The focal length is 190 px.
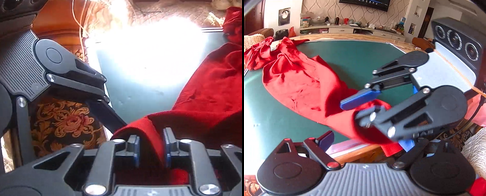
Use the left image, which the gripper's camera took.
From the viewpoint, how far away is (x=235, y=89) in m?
0.315

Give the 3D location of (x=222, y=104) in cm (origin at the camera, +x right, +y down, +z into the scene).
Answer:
(16.9, 1.2, 29.4)

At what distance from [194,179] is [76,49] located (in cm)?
77.2

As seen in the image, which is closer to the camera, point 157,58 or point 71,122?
point 157,58

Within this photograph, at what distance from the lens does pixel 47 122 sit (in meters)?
0.877

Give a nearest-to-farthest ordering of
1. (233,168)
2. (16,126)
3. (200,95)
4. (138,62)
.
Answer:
(233,168), (16,126), (200,95), (138,62)

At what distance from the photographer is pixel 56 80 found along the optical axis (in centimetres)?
15.9

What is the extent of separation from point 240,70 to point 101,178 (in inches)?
15.37

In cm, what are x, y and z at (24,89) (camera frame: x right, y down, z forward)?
(-7.3, -0.6, 13.3)

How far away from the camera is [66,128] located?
2.794 ft

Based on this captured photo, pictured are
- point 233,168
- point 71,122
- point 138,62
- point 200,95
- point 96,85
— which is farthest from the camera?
point 71,122

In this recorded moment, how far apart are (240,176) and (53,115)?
92.5cm

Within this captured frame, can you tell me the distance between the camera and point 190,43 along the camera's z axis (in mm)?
498

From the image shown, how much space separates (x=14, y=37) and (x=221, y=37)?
0.577m

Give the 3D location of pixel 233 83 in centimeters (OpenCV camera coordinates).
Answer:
(21.7, -2.9, 32.9)

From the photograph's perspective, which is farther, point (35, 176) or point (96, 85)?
point (96, 85)

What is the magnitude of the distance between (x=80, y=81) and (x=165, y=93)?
20.3 centimetres

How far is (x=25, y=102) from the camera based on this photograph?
13.0 centimetres

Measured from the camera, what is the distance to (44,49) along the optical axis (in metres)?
0.166

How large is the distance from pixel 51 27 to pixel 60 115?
1.350 feet

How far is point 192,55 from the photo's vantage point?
44.8cm

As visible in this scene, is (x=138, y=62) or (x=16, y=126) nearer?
(x=16, y=126)

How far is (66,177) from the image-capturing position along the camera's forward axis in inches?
2.75
